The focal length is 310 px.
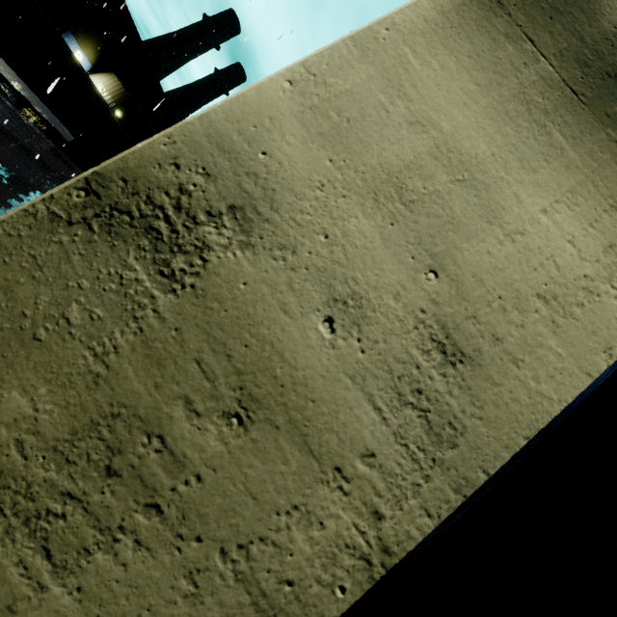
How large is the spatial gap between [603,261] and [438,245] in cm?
37

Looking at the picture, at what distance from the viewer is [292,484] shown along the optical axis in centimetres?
54

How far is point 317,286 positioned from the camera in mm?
597

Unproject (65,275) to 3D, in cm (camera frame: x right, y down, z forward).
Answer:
(-44, -6, 56)

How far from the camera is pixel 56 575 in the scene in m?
0.48

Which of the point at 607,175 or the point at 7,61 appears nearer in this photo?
the point at 607,175

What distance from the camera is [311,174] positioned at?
63 centimetres

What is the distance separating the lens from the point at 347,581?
0.52 metres

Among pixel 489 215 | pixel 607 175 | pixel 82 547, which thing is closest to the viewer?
pixel 82 547

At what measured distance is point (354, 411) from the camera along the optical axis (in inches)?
22.3

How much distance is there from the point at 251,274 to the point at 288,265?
7cm

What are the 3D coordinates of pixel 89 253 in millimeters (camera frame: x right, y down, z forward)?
(-402, -102, 565)

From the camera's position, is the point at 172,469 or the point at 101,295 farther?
the point at 101,295

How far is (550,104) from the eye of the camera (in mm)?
719

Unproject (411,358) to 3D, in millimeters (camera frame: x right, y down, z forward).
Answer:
(197, 95, 592)

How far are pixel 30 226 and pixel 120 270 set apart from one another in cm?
18

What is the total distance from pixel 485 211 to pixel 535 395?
0.39 meters

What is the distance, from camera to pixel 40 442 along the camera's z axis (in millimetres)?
510

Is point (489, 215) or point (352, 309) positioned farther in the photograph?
point (489, 215)

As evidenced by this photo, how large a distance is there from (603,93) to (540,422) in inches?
31.1

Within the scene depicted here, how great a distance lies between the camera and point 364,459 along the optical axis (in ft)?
1.82

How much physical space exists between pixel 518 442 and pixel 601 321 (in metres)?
0.31

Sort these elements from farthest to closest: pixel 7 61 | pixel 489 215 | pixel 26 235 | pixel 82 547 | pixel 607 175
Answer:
pixel 7 61 → pixel 607 175 → pixel 489 215 → pixel 26 235 → pixel 82 547
